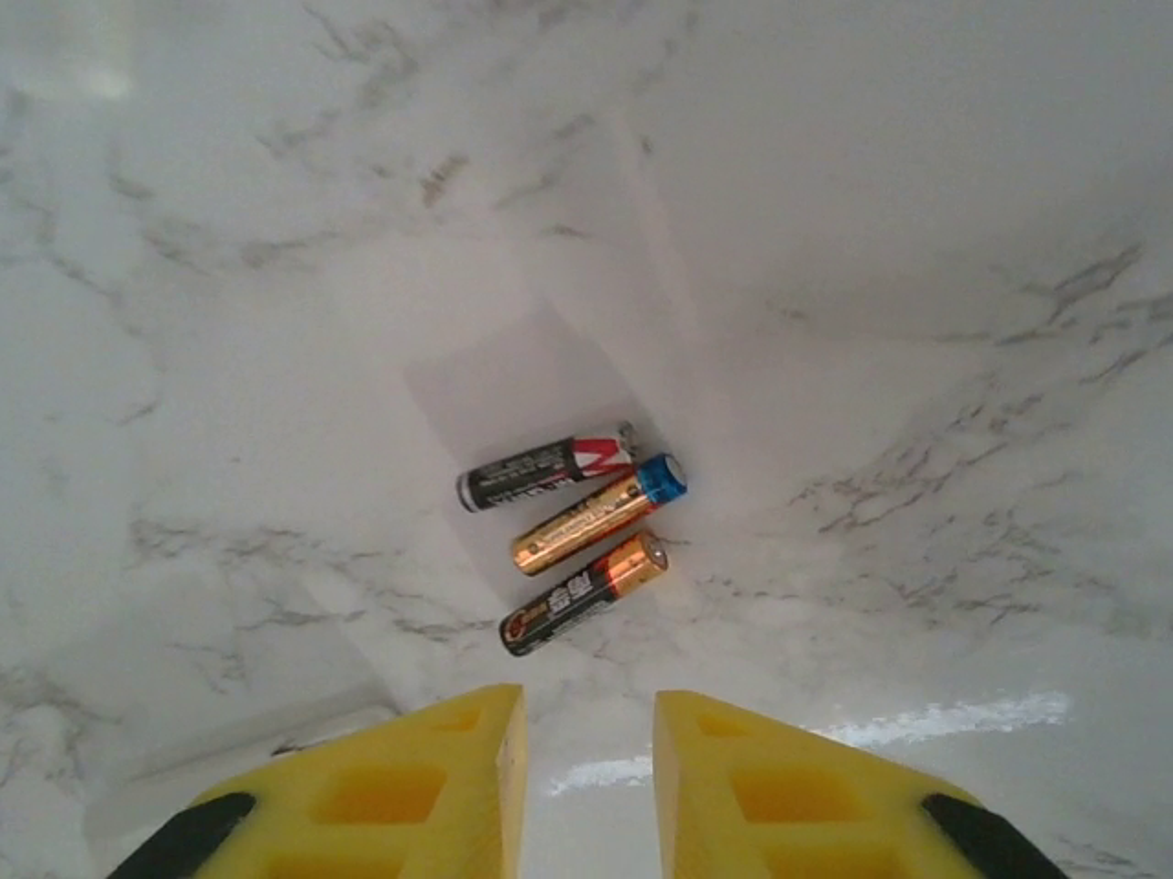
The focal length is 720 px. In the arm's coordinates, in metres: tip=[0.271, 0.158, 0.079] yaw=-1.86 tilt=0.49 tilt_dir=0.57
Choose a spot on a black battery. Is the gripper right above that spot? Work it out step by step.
Black battery: pixel (545, 473)
Where the gripper would land: (709, 578)
Gap right in the image: about -0.034 m
Gap up in the image: about 0.022 m
Image right, in the arm's axes = (cos(yaw), sin(yaw)) = (cos(-1.86), sin(-1.86)) = (-0.285, -0.958)
Image up, in the arm's axes = (-sin(yaw), cos(yaw)) = (0.958, -0.285)
Move = gap right * image right + gap up * image up = -0.034 * (-0.285, -0.958) + 0.022 * (0.958, -0.285) = (0.031, 0.026) m
New position = tip + move = (0.271, 0.158) + (0.031, 0.026) = (0.302, 0.184) m
Length of the move = sqrt(0.031^2 + 0.026^2) = 0.040 m
Lined up (within 0.02 m)? 0.040 >= 0.02, so no
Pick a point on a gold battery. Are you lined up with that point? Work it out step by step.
Gold battery: pixel (600, 511)
Where the gripper would land: (709, 578)
Gap right in the image: about -0.022 m
Gap up in the image: about 0.014 m
Image right, in the arm's axes = (cos(yaw), sin(yaw)) = (cos(-1.86), sin(-1.86)) = (-0.285, -0.958)
Image up, in the arm's axes = (-sin(yaw), cos(yaw)) = (0.958, -0.285)
Move = gap right * image right + gap up * image up = -0.022 * (-0.285, -0.958) + 0.014 * (0.958, -0.285) = (0.020, 0.017) m
New position = tip + move = (0.271, 0.158) + (0.020, 0.017) = (0.291, 0.175) m
Length of the move = sqrt(0.020^2 + 0.017^2) = 0.026 m
Lined up (within 0.02 m)? 0.026 >= 0.02, so no
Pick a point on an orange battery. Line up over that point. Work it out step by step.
Orange battery: pixel (587, 590)
Where the gripper would land: (709, 578)
Gap right in the image: about -0.024 m
Gap up in the image: about -0.002 m
Image right, in the arm's axes = (cos(yaw), sin(yaw)) = (cos(-1.86), sin(-1.86)) = (-0.285, -0.958)
Image up, in the arm's axes = (-sin(yaw), cos(yaw)) = (0.958, -0.285)
Move = gap right * image right + gap up * image up = -0.024 * (-0.285, -0.958) + (-0.002) * (0.958, -0.285) = (0.005, 0.024) m
New position = tip + move = (0.271, 0.158) + (0.005, 0.024) = (0.276, 0.182) m
Length of the move = sqrt(0.005^2 + 0.024^2) = 0.025 m
Lined up before the move (within 0.02 m)? 0.025 >= 0.02, so no
